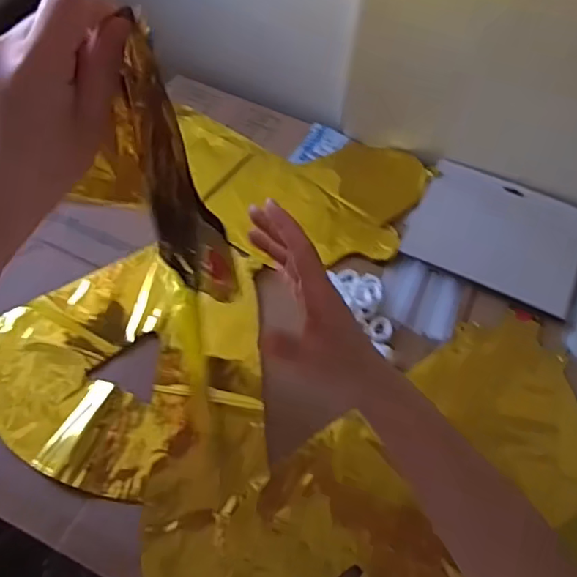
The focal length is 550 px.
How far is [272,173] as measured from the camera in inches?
27.11

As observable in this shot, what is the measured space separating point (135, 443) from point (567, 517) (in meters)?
0.398

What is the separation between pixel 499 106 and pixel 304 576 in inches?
21.25

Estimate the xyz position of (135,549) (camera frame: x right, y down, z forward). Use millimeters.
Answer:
(-133, 227, 476)

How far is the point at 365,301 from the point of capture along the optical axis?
1.925ft

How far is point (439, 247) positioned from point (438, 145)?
0.142 m

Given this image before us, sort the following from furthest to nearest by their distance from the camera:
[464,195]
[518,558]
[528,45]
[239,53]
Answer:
[239,53] > [464,195] > [528,45] > [518,558]

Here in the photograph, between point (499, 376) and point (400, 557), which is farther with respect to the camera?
point (499, 376)

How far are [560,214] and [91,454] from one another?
1.929ft

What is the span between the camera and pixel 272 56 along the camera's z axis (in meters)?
0.913

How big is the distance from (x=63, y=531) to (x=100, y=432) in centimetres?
8.9

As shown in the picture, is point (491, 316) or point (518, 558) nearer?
point (518, 558)

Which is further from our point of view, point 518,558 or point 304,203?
point 304,203

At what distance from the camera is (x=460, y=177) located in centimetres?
69.4

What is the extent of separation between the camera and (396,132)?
2.305 feet

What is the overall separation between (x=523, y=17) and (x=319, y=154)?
273 mm

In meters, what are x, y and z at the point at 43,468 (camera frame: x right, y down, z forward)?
(-0.221, 0.163, 0.501)

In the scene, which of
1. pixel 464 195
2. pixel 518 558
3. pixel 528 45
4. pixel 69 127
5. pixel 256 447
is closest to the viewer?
pixel 69 127

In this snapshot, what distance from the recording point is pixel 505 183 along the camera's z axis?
27.19 inches

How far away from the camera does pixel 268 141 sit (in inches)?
29.10

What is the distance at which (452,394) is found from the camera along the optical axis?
0.554 metres

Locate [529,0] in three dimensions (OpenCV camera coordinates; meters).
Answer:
(0.253, -0.301, 0.586)

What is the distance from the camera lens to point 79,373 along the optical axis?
558mm
